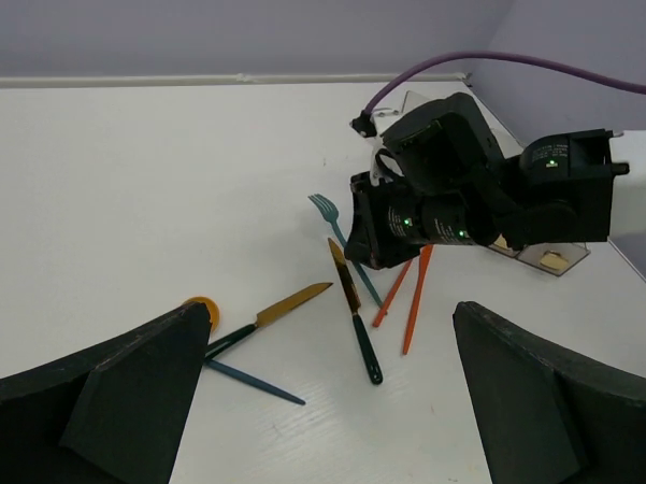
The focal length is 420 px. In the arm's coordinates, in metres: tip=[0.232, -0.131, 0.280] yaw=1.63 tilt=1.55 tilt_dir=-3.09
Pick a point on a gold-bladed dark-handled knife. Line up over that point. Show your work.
Gold-bladed dark-handled knife: pixel (373, 370)
Where the gripper would land: (244, 471)
Gap right in the picture ≈ 0.118 m
Gap up in the picture ≈ 0.103 m
Picture right, in the arm's axes = (cos(yaw), sin(yaw)) = (cos(1.63), sin(1.63)) = (-0.059, 0.998)
Picture up, in the arm's axes = (-sin(yaw), cos(yaw)) = (-0.998, -0.059)
Move = gap right * picture right + gap up * picture up = 0.118 * (-0.059, 0.998) + 0.103 * (-0.998, -0.059) = (-0.110, 0.112) m
Goal = tip + move = (0.232, -0.131) + (-0.110, 0.112) = (0.122, -0.019) m
Distance to move = sqrt((-0.110)^2 + 0.112^2) = 0.157 m
Already lined up (within 0.02 m)? 0.157 >= 0.02, so no
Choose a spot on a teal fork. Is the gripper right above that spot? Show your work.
Teal fork: pixel (328, 210)
Where the gripper would land: (244, 471)
Gap right in the picture ≈ 0.063 m
Gap up in the picture ≈ 0.322 m
Picture right, in the arm's axes = (cos(yaw), sin(yaw)) = (cos(1.63), sin(1.63)) = (-0.059, 0.998)
Picture up, in the arm's axes = (-sin(yaw), cos(yaw)) = (-0.998, -0.059)
Move = gap right * picture right + gap up * picture up = 0.063 * (-0.059, 0.998) + 0.322 * (-0.998, -0.059) = (-0.325, 0.044) m
Goal = tip + move = (0.232, -0.131) + (-0.325, 0.044) = (-0.093, -0.087) m
Distance to move = sqrt((-0.325)^2 + 0.044^2) = 0.328 m
Lined up (within 0.02 m)? 0.328 >= 0.02, so no
